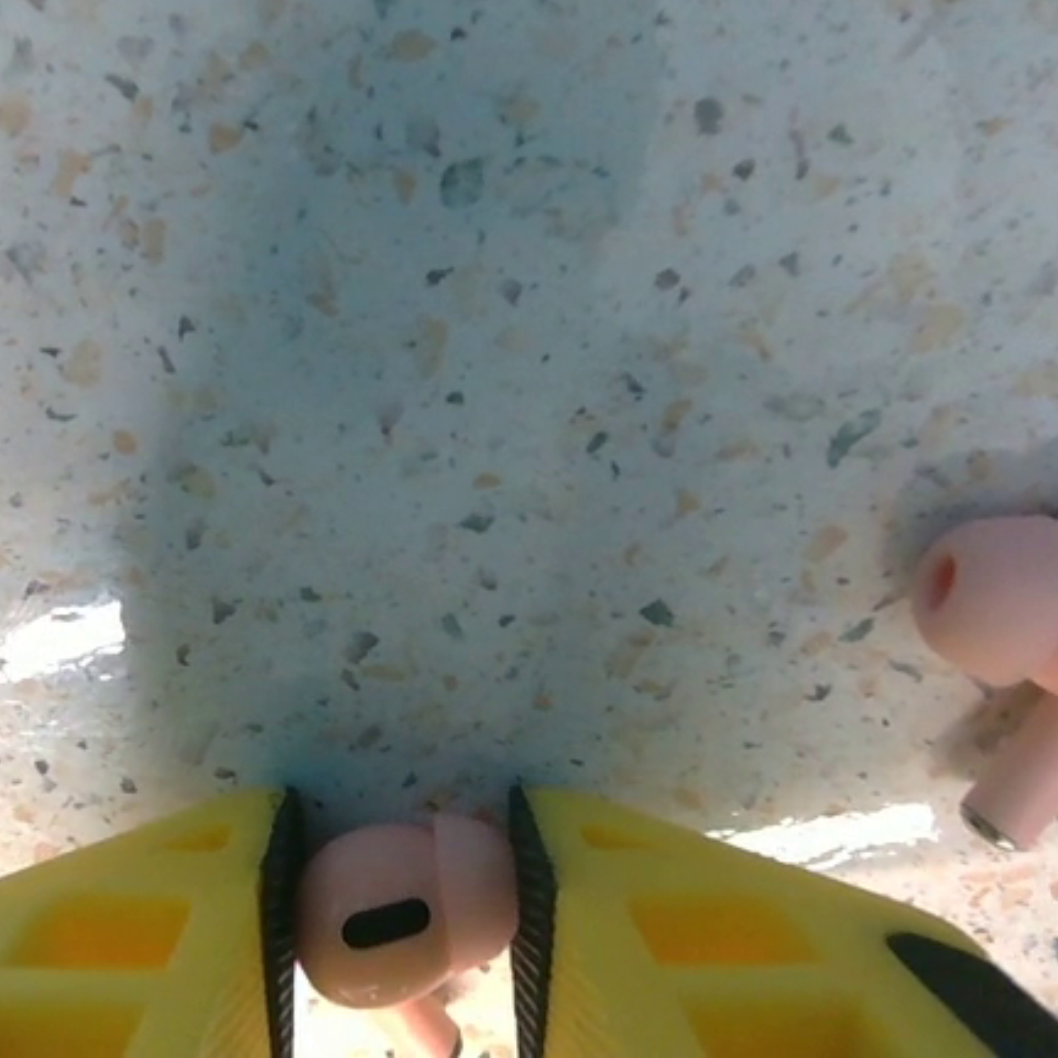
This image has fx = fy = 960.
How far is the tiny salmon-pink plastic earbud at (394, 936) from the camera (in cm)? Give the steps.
Real size ≈ 1.9 cm
Edges: (300, 936), (513, 936)
Size in the image = 513 − 300 = 213 px
Distance from the camera = focal length × real size ÷ size in the image = 960 × 1.9 ÷ 213 = 8.6 cm
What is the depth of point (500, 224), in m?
0.07
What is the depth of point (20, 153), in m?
0.07
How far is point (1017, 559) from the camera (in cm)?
7.2
